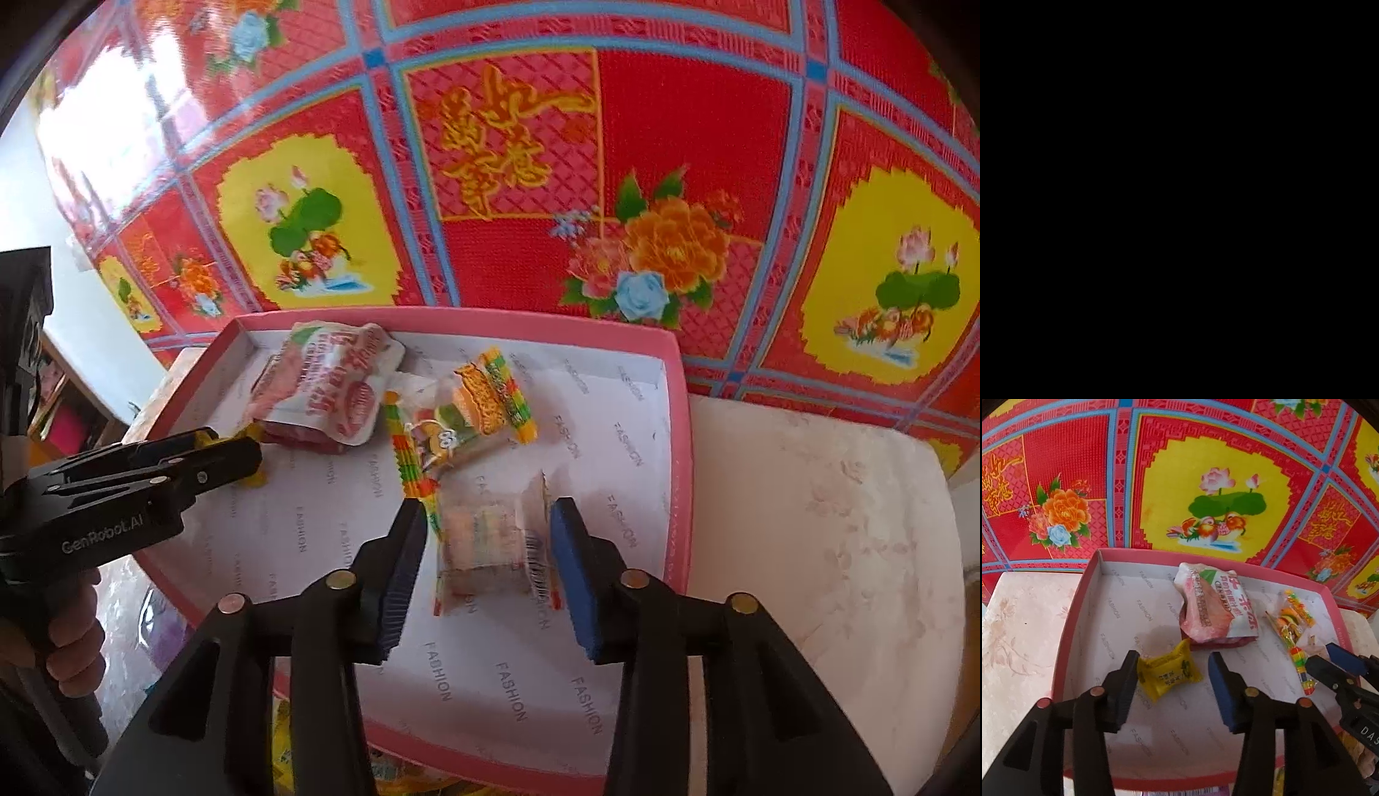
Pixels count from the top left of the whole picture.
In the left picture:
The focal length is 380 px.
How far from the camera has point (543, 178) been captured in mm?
114

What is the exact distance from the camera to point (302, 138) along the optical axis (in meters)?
0.112

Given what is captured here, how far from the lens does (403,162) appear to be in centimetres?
11.9

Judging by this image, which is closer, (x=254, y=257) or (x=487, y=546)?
(x=487, y=546)

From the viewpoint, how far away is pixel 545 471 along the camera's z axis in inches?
5.88

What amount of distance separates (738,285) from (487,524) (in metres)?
0.132

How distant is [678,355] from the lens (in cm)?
13.4

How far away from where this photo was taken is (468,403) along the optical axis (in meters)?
0.150

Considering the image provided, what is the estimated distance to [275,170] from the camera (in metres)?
0.127

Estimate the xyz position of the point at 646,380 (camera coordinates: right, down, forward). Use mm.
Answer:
(72, -14, 164)

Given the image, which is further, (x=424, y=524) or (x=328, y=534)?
(x=328, y=534)

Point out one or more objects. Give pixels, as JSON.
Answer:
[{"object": "clear candy pack", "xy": [491, 545]}, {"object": "glossy red patterned cloth", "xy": [111, 141]}]

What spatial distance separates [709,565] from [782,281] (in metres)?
0.114

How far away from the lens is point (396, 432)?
14.8 centimetres

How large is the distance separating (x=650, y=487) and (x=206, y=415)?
0.875 feet

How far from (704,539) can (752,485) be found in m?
0.036

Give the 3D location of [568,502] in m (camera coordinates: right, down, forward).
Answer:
(0.023, 0.027, 0.107)
